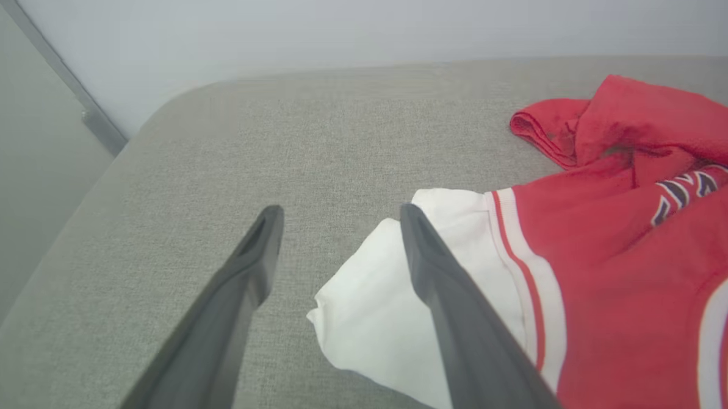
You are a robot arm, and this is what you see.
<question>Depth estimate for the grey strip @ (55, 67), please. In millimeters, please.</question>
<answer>535 millimeters from the camera.</answer>
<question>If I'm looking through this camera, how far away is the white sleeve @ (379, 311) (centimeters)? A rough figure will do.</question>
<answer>It's about 18 centimeters away.</answer>
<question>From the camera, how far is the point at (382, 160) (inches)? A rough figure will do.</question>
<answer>Depth: 10 inches.</answer>
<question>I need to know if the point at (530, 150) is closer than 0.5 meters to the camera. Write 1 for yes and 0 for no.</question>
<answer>1</answer>
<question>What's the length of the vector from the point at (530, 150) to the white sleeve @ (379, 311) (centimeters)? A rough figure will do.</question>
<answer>Roughly 18 centimeters in a straight line.</answer>
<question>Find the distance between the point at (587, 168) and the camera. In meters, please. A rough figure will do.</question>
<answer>I'd estimate 0.22 meters.</answer>
